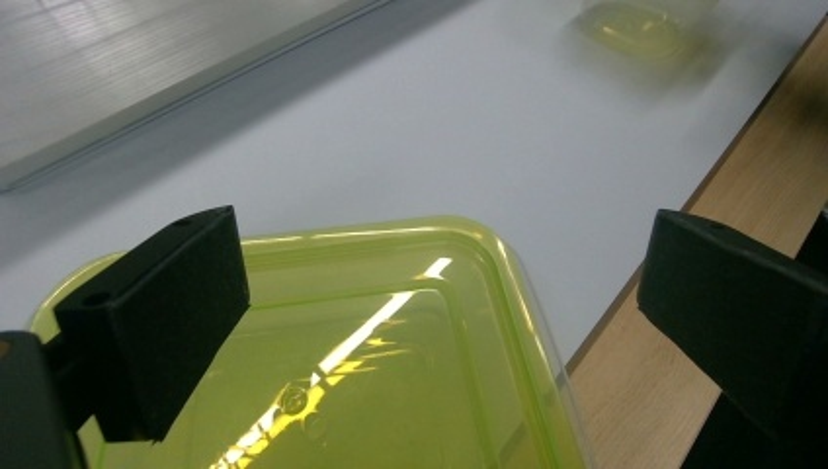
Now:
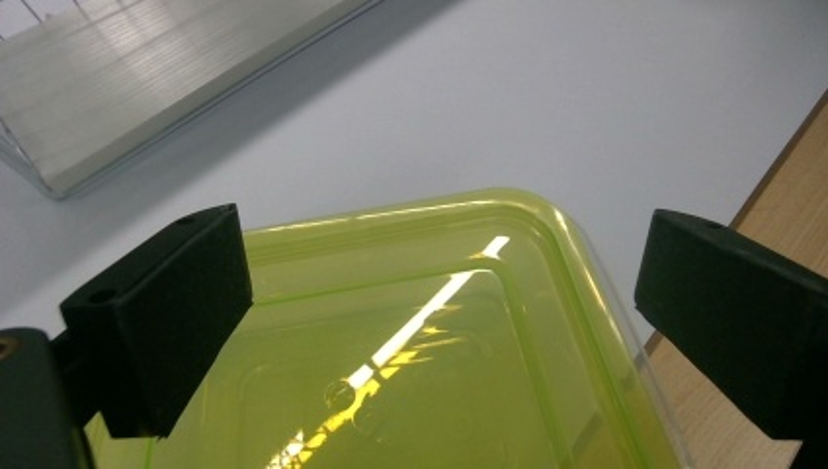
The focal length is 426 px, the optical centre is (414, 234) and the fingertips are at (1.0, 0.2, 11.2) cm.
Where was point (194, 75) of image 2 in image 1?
[157, 76]
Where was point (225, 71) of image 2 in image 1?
[191, 75]
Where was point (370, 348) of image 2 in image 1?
[318, 357]
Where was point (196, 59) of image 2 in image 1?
[160, 60]
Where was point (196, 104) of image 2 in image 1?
[157, 106]
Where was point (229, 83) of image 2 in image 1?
[194, 87]
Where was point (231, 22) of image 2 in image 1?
[200, 25]
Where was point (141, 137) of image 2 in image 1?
[97, 135]
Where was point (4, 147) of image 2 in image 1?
out of view
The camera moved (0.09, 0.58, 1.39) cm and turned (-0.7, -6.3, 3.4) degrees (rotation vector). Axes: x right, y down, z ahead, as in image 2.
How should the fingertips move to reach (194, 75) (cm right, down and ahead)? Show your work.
Match in image 1: (157, 76)
Lens distortion: small
Without the rotation = (157, 76) rotated by (0.7, 6.3, -3.4) degrees = (208, 93)
Parallax in y = 93 - 75 = 18 px
Pixels from centre = 93 - 234 = -141 px
Depth = (focal length · move down - pixels from centre · move ahead) / parallax = (426 · 0.58 - (-141) · 1.39) / 18 = (247.08 - (-195.99)) / 18 = 443.07 / 18 = 24.6 cm
Right of the camera ≈ -12.8 cm
Down from the camera ≈ -9.3 cm
From the fingertips = (right, down, depth) - fingertips = (-12.8, -9.3, 24.6) - (1.0, 0.2, 11.2) = (-13.8, -9.5, 13.4) cm
Between the fingers? no
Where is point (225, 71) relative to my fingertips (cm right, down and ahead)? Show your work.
Match in image 1: (191, 75)
Lens distortion: small
Without the rotation = (191, 75) rotated by (0.7, 6.3, -3.4) degrees = (238, 89)
Parallax in y = 89 - 71 = 18 px
Pixels from centre = 89 - 234 = -145 px
Depth = (focal length · move down - pixels from centre · move ahead) / parallax = (426 · 0.58 - (-145) · 1.39) / 18 = (247.08 - (-201.55)) / 18 = 448.63 / 18 = 24.9 cm
Right of the camera ≈ -11.1 cm
Down from the camera ≈ -9.7 cm
From the fingertips = (right, down, depth) - fingertips = (-11.1, -9.7, 24.9) - (1.0, 0.2, 11.2) = (-12.1, -9.9, 13.7) cm
Between the fingers? no
